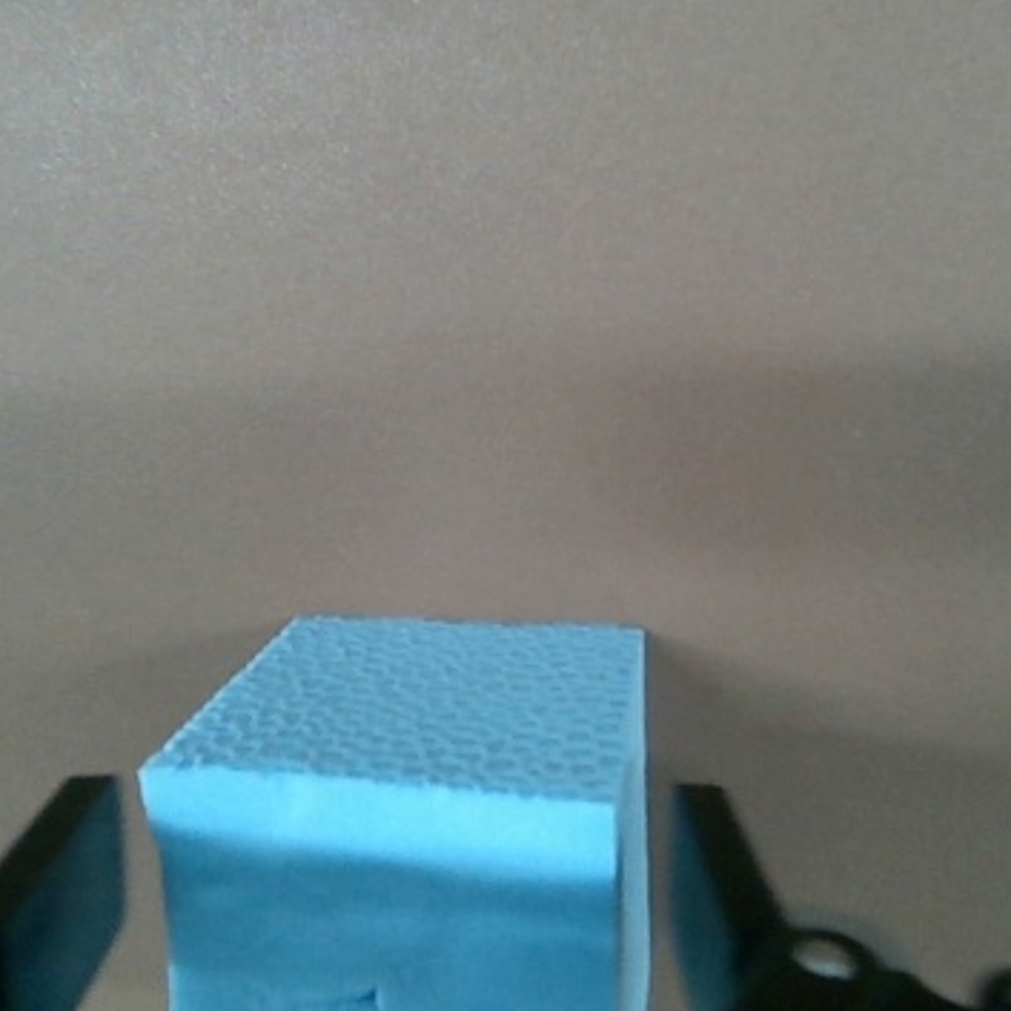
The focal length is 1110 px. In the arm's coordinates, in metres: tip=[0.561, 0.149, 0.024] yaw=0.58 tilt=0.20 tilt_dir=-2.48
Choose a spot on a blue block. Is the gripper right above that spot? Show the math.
Blue block: pixel (399, 874)
Where the gripper would land: (403, 823)
Gap right in the image ≈ 0.007 m
Gap up in the image ≈ 0.011 m, after correcting for the viewing angle (in raw pixels, the point is below the landing spot)
Image right, in the arm's axes = (cos(yaw), sin(yaw)) = (cos(0.58), sin(0.58)) = (0.836, 0.548)
Image up, in the arm's axes = (-sin(yaw), cos(yaw)) = (-0.548, 0.836)
Move = gap right · image right + gap up · image up = 0.007 · (0.836, 0.548) + 0.011 · (-0.548, 0.836) = (0.000, 0.013) m
Target = tip + move = (0.561, 0.149) + (0.000, 0.013) = (0.561, 0.162) m
Distance to move = √(0.000² + 0.013²) = 0.013 m
Lined up (within 0.02 m)? 0.013 < 0.02, so yes
